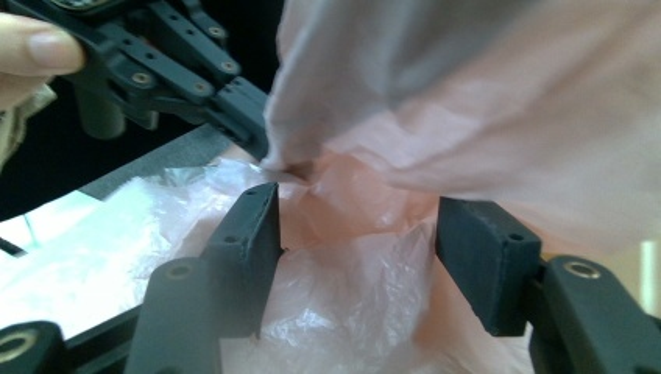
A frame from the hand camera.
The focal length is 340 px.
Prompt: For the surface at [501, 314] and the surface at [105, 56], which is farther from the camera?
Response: It's the surface at [105, 56].

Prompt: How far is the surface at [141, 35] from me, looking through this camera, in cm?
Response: The depth is 16.4 cm.

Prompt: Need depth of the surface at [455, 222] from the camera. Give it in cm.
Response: Roughly 9.1 cm from the viewpoint.

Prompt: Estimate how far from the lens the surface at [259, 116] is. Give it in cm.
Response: 16.0 cm or so.

